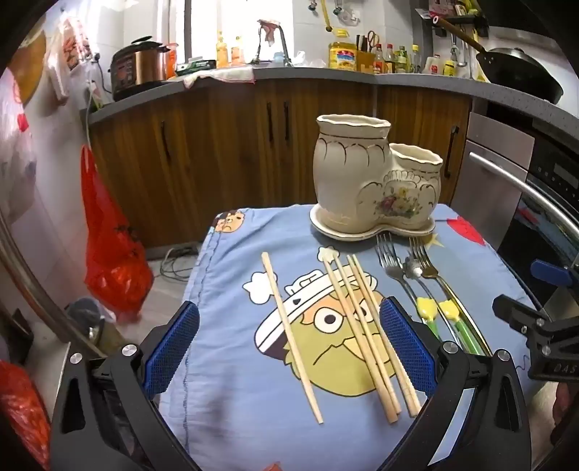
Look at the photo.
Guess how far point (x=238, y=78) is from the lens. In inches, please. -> About 23.2 inches.
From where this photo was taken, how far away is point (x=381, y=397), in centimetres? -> About 12.8 centimetres.
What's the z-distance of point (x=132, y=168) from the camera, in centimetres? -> About 70.2 centimetres.
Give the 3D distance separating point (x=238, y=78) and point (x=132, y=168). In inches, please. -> About 21.1 inches.
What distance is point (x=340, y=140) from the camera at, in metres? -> About 0.206 metres.
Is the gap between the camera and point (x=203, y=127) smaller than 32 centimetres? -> No.
